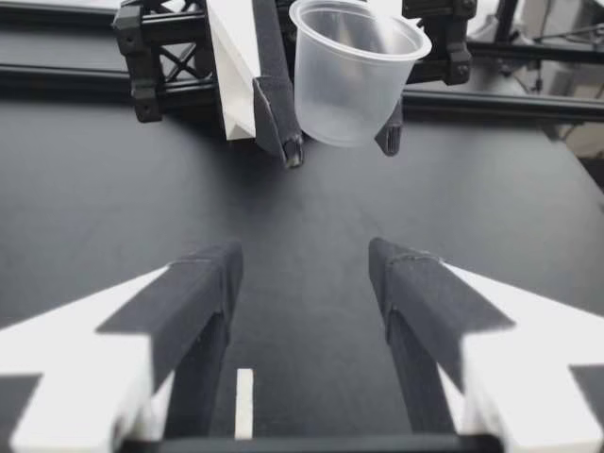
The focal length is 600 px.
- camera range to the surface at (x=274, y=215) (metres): 0.459
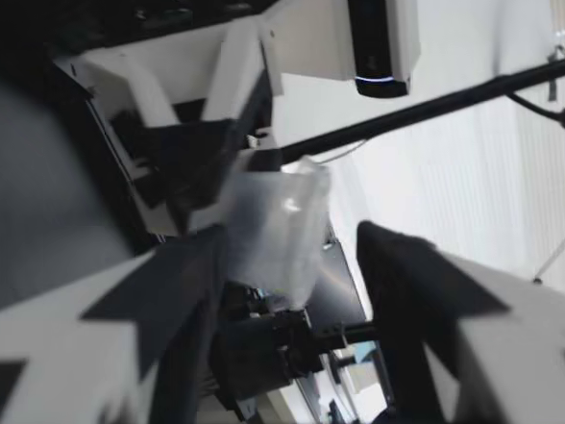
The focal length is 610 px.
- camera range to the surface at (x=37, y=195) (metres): 0.462
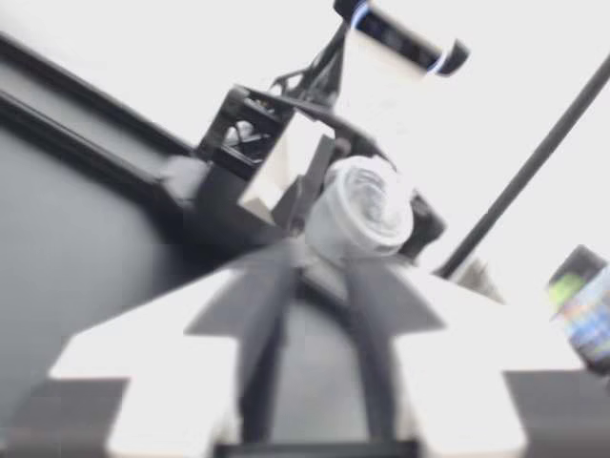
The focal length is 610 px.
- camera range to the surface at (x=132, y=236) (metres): 0.568
